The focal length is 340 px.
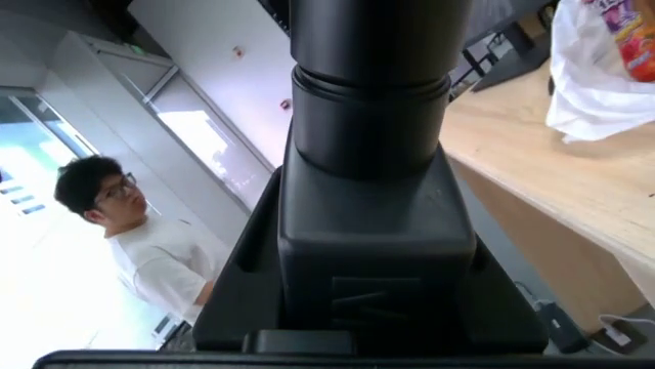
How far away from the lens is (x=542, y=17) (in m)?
0.86

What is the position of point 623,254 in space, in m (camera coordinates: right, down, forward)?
(0.267, 0.062, 0.305)

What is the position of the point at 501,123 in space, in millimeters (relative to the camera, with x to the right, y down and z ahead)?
(357, -126, 688)

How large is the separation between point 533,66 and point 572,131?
1.421 feet

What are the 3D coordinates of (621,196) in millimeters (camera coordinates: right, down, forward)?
(294, 11, 338)

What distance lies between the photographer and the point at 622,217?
0.32 meters

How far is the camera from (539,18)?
869 millimetres

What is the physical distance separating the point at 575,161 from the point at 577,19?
0.23 m

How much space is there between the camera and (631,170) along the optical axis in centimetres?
35.2

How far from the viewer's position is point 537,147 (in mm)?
519

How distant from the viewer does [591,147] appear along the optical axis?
42.7 cm

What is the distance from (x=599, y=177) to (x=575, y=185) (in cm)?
2.4

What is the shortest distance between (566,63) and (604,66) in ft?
0.15

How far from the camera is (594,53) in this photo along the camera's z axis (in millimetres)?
482

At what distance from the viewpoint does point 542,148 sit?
50.4 cm

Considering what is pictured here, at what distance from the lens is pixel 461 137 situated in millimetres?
802

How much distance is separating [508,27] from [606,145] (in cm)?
64.7
